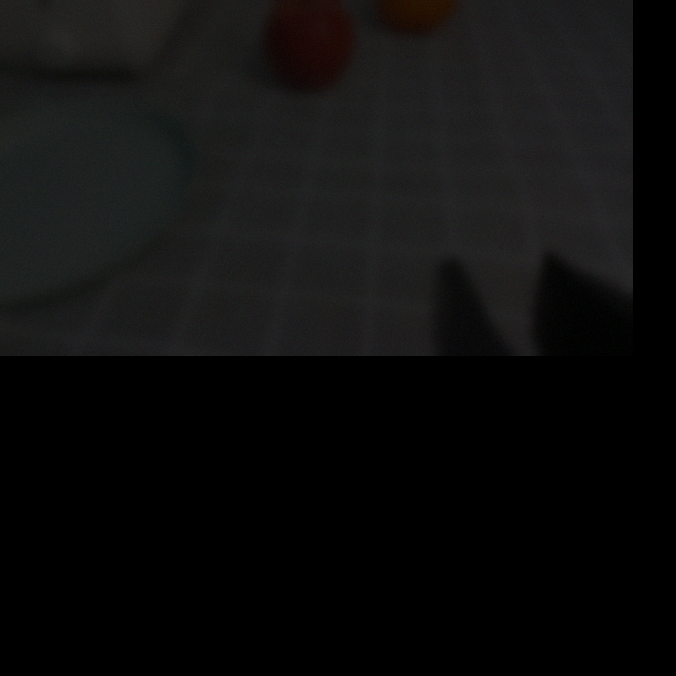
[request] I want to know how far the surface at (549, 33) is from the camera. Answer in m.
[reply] 0.495
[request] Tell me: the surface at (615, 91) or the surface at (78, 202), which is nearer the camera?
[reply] surface at (78, 202)
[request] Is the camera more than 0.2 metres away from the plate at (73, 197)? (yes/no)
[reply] yes
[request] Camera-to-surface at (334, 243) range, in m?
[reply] 0.278
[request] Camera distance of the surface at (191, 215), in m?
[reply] 0.297
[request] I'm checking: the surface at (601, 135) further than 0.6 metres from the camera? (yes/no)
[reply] no
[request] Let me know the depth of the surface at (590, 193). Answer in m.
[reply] 0.307
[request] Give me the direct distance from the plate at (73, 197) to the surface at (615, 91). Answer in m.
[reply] 0.453
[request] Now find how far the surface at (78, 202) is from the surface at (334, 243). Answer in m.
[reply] 0.174
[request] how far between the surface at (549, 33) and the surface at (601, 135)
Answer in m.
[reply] 0.191
